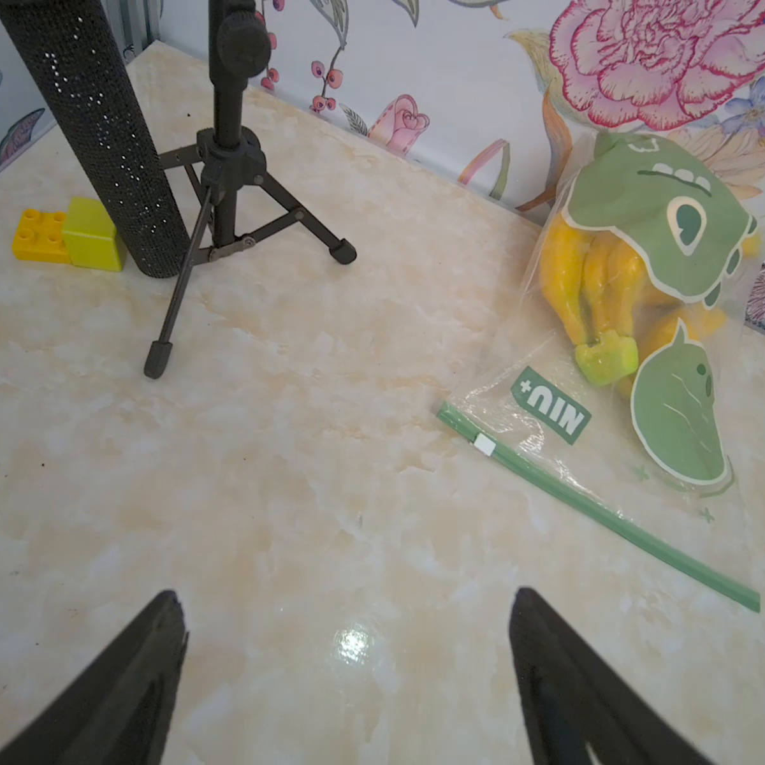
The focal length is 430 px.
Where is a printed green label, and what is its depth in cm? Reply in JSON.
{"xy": [535, 394], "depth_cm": 29.9}
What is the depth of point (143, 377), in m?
0.259
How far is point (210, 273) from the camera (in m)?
0.306
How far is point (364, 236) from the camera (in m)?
0.365
